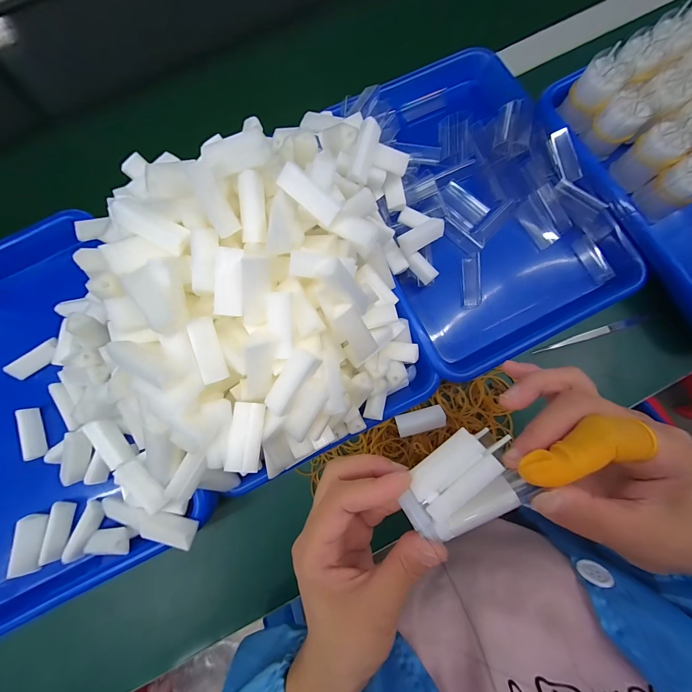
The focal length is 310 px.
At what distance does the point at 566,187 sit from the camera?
33.2cm

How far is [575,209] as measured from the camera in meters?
0.337

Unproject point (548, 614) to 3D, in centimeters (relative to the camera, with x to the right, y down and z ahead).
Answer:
(13.0, 17.3, 19.8)

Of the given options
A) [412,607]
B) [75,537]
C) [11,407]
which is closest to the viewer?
[412,607]

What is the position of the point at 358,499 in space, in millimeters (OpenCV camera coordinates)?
(7, 85, 171)

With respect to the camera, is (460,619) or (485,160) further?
(485,160)

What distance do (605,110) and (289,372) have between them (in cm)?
40.7

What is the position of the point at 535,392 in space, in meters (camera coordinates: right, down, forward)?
(0.108, 0.027, 0.176)

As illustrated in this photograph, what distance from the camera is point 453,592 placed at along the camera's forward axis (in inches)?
9.14

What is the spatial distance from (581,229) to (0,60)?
154.0cm

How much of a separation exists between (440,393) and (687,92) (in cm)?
37.6

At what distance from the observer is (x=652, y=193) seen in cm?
31.9

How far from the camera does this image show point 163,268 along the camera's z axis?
19.6cm

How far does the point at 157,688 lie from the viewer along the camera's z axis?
0.793m

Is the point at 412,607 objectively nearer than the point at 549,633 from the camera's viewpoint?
No

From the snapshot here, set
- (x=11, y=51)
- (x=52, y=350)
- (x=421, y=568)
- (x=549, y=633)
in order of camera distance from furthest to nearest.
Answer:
1. (x=11, y=51)
2. (x=52, y=350)
3. (x=549, y=633)
4. (x=421, y=568)

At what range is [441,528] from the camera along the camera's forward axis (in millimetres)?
160

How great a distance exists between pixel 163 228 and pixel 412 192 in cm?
25.2

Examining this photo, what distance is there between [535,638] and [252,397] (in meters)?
0.235

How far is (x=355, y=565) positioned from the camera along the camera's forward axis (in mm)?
205

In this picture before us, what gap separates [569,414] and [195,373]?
219mm

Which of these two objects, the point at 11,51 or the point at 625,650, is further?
the point at 11,51

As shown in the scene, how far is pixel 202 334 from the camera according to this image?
208 millimetres
